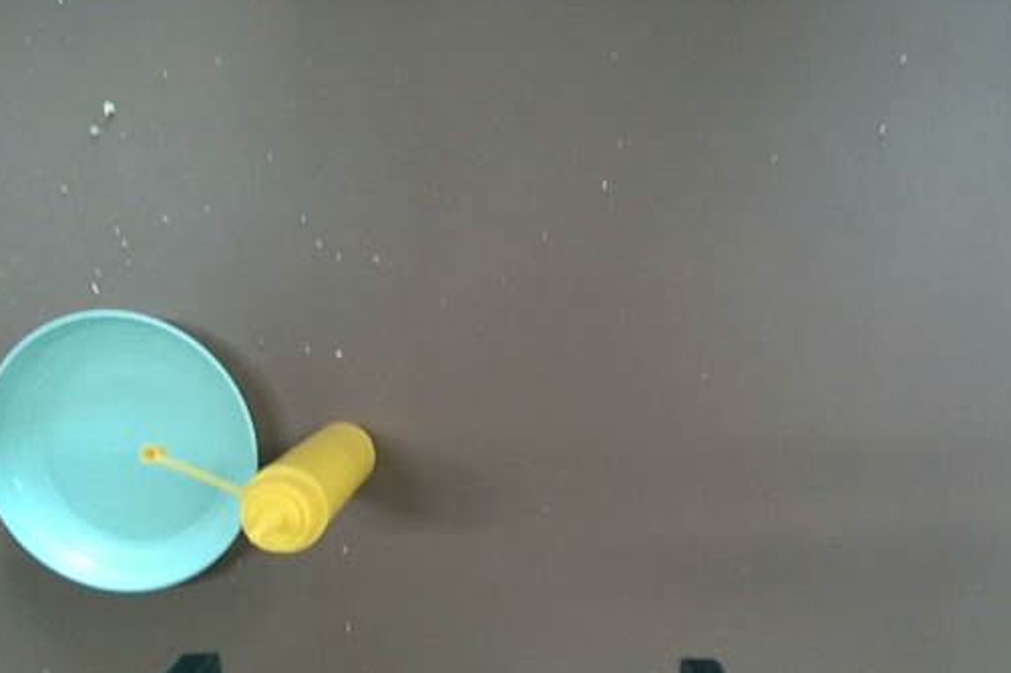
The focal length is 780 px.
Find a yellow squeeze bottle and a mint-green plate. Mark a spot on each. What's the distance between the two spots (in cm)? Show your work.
Yellow squeeze bottle: at (306, 491), depth ≈ 41.5 cm
Mint-green plate: at (111, 453), depth ≈ 55.9 cm
Offset across the image ≈ 17.9 cm
Depth offset = 55.9 - 41.5 = 14.4 cm
Total distance = √(offset across the image² + depth offset²) = √(17.9² + 14.4²) = 23.0 cm
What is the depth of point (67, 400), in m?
0.55
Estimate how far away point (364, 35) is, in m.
0.52
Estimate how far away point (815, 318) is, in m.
0.53
